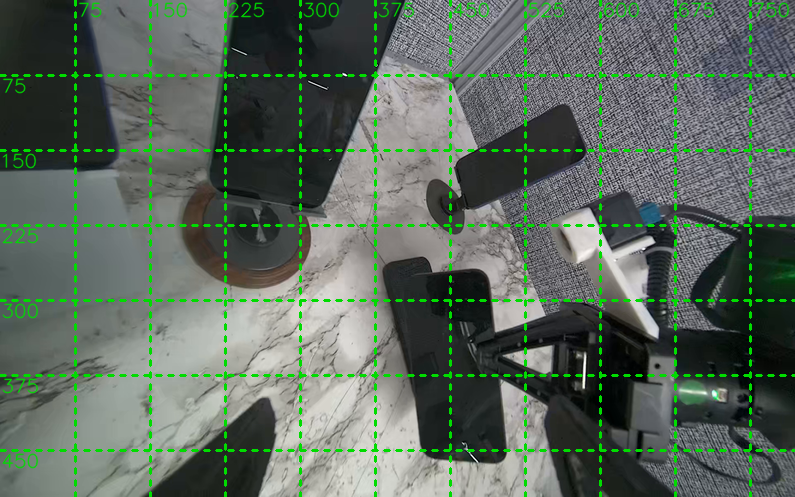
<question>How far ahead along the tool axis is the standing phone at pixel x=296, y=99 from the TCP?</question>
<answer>Only counting the approach direction, the standing phone at pixel x=296, y=99 is forward of the fingertip plane by 11 centimetres.</answer>
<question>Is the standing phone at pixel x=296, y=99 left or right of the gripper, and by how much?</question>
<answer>I need to move sideways to line up with the standing phone at pixel x=296, y=99, and the move is 6 centimetres left.</answer>
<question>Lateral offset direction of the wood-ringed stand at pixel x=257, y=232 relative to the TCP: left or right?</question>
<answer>In the photo, the wood-ringed stand at pixel x=257, y=232 is found to the left of the gripper.</answer>
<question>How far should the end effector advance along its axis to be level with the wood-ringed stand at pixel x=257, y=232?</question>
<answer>Moving straight along its axis, the tool tip reaches the level of the wood-ringed stand at pixel x=257, y=232 after 15 centimetres.</answer>
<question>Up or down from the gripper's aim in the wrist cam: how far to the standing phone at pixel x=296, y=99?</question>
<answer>To line the gripper up with the standing phone at pixel x=296, y=99 in its own frame, it must move 9 centimetres up.</answer>
